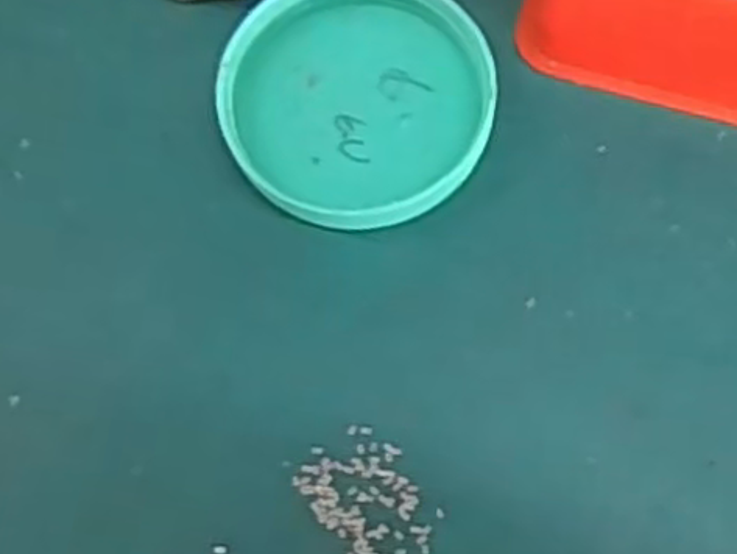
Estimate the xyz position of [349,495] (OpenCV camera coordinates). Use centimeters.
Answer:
(-0.3, 4.8, 24.4)

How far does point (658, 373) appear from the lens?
24.9cm

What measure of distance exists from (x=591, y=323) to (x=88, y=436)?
0.388 ft

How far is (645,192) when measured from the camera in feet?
0.86

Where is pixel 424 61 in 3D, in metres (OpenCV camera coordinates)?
(0.016, -0.056, 0.276)

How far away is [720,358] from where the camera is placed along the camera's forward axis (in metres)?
0.25

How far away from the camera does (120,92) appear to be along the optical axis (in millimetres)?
287

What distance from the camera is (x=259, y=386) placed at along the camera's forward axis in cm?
25.6

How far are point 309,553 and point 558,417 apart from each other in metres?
0.06

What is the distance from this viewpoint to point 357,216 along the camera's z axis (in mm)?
263

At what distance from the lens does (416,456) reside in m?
0.25

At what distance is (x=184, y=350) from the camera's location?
26.2 centimetres

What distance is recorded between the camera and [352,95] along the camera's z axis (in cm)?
27.4

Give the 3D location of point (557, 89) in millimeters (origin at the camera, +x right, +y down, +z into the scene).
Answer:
(50, -49, 273)
